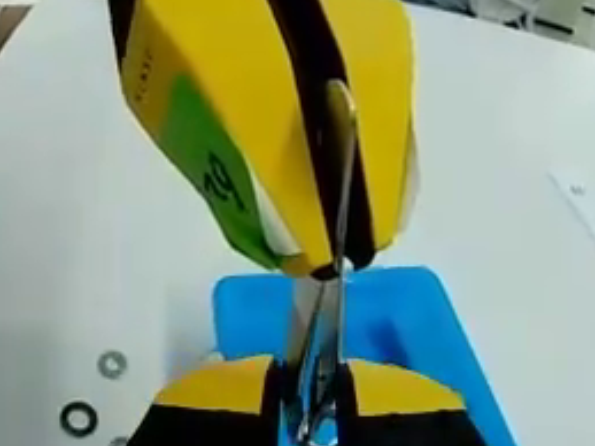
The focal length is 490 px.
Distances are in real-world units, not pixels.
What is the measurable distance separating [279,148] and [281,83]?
0.011m

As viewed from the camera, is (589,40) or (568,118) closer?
(568,118)

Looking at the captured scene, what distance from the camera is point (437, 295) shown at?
0.839 ft

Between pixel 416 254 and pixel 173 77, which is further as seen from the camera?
pixel 416 254

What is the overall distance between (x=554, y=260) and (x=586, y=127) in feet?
1.064

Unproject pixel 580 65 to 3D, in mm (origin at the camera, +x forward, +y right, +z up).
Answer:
(793, 552, 287)

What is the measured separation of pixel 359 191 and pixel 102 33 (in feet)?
1.621

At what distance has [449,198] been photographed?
15.85 inches

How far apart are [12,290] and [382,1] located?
0.851ft

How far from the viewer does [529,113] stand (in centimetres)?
56.6

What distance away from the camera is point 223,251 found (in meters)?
0.311

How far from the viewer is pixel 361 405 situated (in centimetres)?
9.0

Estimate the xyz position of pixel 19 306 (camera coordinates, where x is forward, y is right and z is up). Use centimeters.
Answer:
(24.3, -15.7, -5.4)

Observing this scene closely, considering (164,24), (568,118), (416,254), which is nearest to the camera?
(164,24)

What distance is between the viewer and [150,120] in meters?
0.082

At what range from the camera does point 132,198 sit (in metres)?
0.323

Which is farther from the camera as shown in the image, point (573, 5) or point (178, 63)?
point (573, 5)

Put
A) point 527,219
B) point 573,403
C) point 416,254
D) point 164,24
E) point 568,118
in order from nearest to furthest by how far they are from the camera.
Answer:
point 164,24
point 573,403
point 416,254
point 527,219
point 568,118

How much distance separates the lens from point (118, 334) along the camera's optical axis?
0.252m

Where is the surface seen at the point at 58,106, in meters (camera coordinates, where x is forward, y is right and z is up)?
(0.371, -0.206, 0.092)

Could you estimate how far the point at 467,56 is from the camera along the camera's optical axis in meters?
0.653

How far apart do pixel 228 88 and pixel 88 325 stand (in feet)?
0.734

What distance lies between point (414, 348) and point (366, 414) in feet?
0.635
